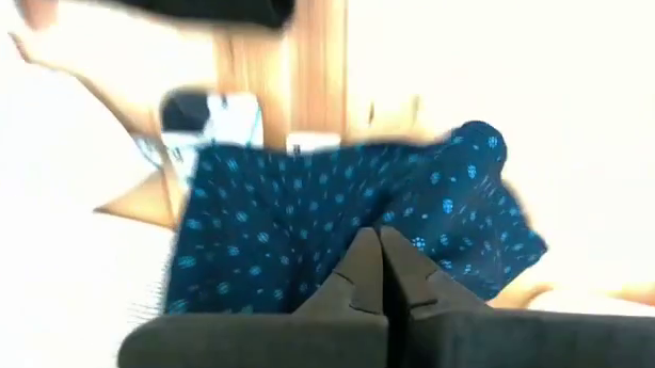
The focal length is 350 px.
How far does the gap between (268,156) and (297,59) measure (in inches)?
2.35

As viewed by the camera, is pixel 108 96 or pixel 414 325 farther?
pixel 108 96

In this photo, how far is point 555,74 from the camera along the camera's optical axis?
19.7cm

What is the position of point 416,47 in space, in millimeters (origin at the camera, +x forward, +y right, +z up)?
(197, 51, 78)

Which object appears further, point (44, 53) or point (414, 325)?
point (44, 53)

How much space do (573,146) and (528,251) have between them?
2.84 inches

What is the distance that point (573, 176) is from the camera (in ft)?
0.72

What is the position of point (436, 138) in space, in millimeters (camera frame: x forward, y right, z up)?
(216, 69, 29)

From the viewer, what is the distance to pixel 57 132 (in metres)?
0.21

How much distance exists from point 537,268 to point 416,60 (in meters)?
0.17

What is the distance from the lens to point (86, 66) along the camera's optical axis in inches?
8.38

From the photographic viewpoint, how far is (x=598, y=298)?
233 mm

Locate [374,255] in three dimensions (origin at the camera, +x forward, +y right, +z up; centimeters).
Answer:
(8.3, 1.2, -1.7)

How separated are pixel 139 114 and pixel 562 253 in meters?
0.30

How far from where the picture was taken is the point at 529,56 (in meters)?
0.19

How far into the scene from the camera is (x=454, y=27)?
0.628 feet

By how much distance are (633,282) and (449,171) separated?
0.21 metres

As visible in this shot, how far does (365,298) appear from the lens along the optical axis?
0.06 metres

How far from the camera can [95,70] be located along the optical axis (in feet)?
0.70

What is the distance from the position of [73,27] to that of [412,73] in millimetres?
200
